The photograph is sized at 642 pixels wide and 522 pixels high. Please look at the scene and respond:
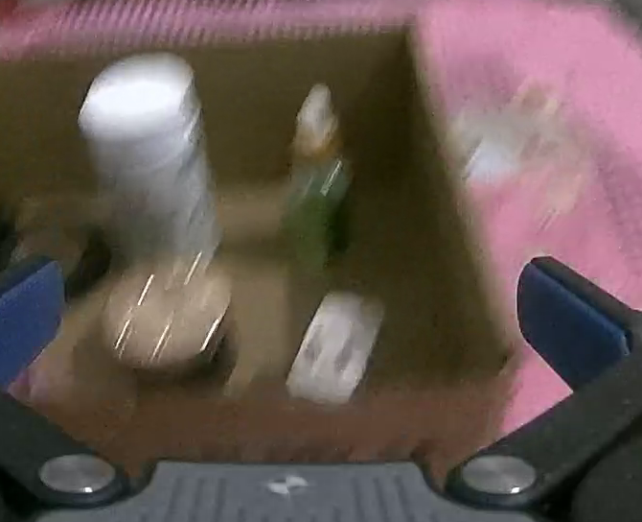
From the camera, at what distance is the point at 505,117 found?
1.491 feet

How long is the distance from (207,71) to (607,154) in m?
0.245

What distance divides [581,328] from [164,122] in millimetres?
231

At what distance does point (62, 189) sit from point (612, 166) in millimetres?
329

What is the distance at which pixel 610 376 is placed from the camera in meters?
0.077

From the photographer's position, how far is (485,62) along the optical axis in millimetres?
489

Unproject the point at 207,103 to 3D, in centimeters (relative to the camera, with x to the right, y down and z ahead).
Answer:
(-5.9, -8.2, 36.3)

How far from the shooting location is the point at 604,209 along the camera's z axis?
1.280 feet

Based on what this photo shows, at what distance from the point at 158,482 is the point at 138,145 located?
25.8 centimetres

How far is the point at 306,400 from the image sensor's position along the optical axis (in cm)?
20.4

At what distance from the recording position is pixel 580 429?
68 mm

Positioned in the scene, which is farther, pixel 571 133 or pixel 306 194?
pixel 571 133

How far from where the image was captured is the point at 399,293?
354mm

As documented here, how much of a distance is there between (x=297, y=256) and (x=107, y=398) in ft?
0.602

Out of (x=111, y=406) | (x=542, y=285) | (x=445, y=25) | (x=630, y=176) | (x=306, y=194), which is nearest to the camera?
(x=542, y=285)

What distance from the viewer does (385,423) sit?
0.204 metres

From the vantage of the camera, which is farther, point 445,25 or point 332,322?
point 445,25

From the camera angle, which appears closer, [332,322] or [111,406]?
[111,406]

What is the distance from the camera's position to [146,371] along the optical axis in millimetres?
289

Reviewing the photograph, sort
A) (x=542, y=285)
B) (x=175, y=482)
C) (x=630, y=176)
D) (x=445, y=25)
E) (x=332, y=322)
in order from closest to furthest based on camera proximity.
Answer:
1. (x=175, y=482)
2. (x=542, y=285)
3. (x=332, y=322)
4. (x=630, y=176)
5. (x=445, y=25)

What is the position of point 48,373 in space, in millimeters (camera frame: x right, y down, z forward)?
(-129, 59, 325)

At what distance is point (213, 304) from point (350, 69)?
5.50 inches

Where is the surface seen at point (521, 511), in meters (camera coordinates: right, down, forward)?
(0.018, 0.023, 0.059)
